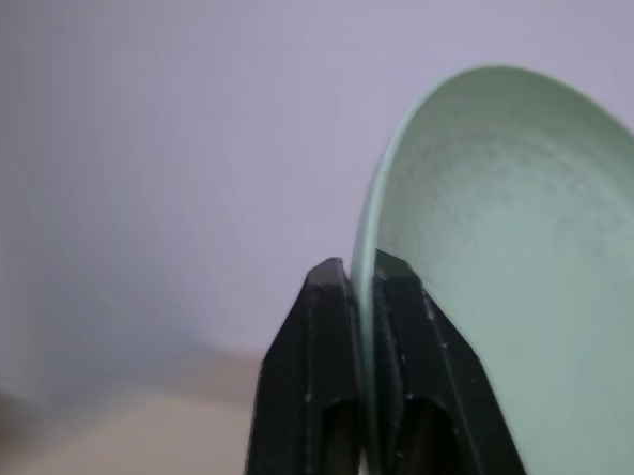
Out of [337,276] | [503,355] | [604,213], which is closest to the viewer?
[337,276]

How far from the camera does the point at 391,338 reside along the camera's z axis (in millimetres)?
67

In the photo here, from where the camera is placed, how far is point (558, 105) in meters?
0.157

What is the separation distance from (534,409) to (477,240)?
0.174 ft

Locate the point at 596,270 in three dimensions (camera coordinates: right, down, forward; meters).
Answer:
(0.108, 0.013, 0.162)

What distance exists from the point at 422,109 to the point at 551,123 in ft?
0.235

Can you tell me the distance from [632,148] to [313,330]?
0.557 feet

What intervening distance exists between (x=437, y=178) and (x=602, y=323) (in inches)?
3.39

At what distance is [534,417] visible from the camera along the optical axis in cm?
12.4

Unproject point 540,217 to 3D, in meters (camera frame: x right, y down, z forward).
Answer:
(0.082, -0.007, 0.155)

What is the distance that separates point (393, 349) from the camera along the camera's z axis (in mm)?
65

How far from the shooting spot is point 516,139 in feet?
0.506

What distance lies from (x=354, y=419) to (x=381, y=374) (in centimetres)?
1.0

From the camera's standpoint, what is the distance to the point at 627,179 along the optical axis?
172 mm

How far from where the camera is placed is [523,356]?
128 mm

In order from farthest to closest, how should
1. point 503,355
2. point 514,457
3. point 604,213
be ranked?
point 604,213
point 503,355
point 514,457

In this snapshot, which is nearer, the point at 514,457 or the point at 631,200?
the point at 514,457

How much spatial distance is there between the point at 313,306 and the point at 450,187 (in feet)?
0.269

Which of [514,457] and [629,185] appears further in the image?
[629,185]

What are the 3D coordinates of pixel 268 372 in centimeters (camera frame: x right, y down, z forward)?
(-0.7, 2.0, 6.4)

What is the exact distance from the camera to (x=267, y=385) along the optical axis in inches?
2.44

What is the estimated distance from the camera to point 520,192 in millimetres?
153
